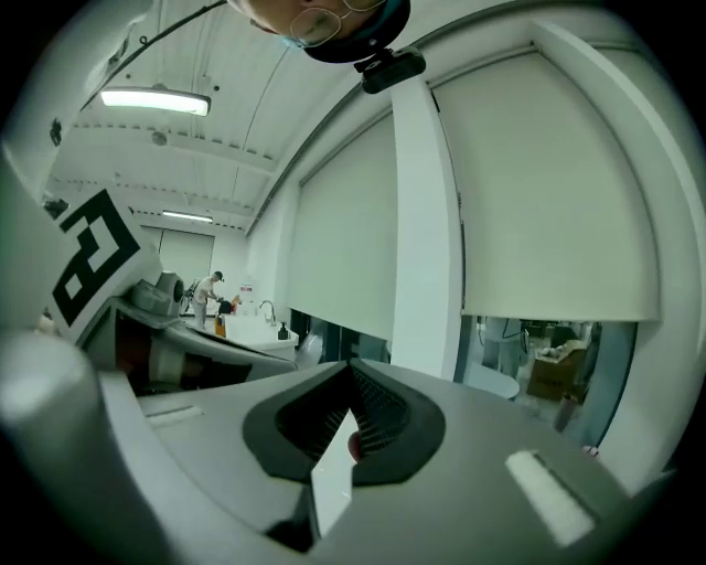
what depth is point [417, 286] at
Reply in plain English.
Its depth is about 1.9 feet.

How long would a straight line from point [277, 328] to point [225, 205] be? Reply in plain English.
About 10.2 feet apart.

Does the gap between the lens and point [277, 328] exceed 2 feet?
Yes

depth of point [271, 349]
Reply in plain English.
Point [271, 349] sits about 3.5 feet away.

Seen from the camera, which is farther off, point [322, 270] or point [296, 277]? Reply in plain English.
Point [296, 277] lies farther out.

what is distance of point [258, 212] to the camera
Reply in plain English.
9.6 feet from the camera.

